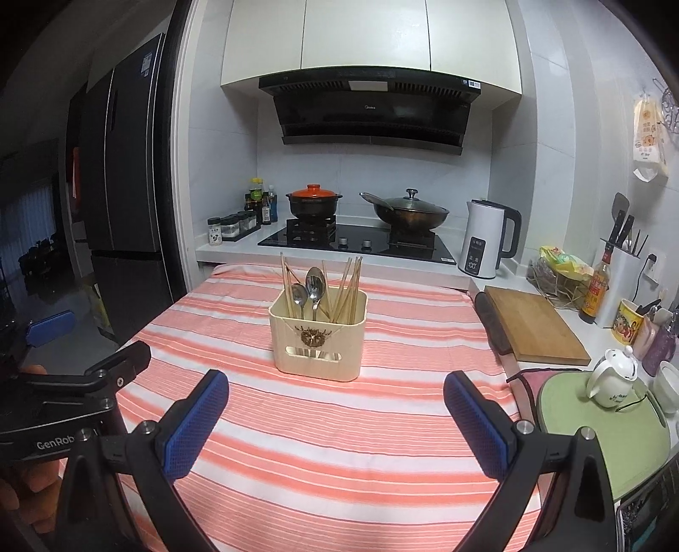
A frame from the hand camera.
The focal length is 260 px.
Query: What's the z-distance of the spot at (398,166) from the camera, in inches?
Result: 46.1
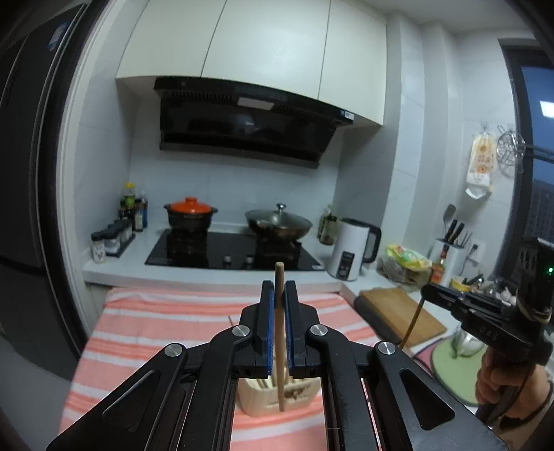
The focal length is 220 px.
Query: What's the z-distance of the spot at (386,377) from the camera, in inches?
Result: 2.0
